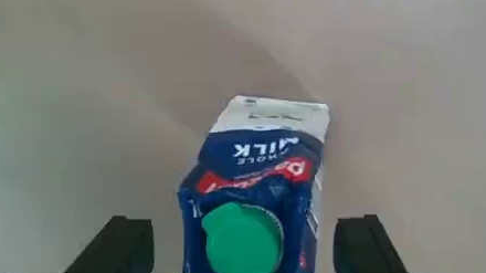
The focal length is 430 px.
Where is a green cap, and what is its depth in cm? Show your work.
Pixel: (244, 235)
Edge pixels: (207, 244), (282, 244)
Apparent size = 282 - 207 = 75 px
Physical size ≈ 3.2 cm
Distance = focal length * physical size / apparent size = 430 * 3.2 / 75 = 18.3 cm
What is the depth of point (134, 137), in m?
0.38
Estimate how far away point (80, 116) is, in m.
0.38
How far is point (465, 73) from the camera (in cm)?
33.8
